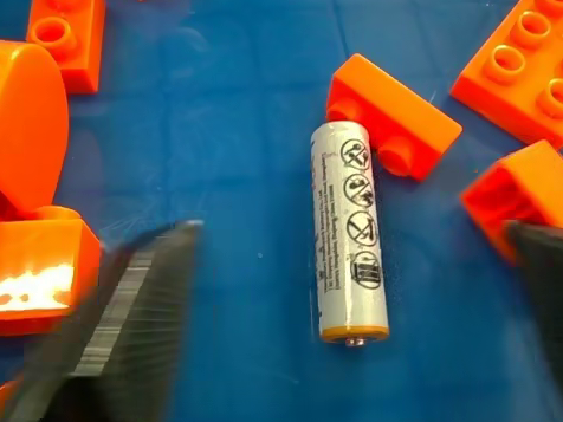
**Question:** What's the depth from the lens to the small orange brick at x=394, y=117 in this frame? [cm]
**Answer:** Estimated at 11.4 centimeters.

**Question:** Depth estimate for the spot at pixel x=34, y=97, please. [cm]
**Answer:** Looks like 9.9 centimeters.

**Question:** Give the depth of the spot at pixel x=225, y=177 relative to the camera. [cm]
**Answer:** 12.2 centimeters from the camera.

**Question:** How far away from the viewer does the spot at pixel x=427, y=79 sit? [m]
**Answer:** Roughly 0.141 meters.

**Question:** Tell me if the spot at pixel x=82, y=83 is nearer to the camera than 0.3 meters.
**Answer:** yes

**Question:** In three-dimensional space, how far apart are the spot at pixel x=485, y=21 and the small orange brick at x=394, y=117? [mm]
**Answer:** roughly 67 millimeters

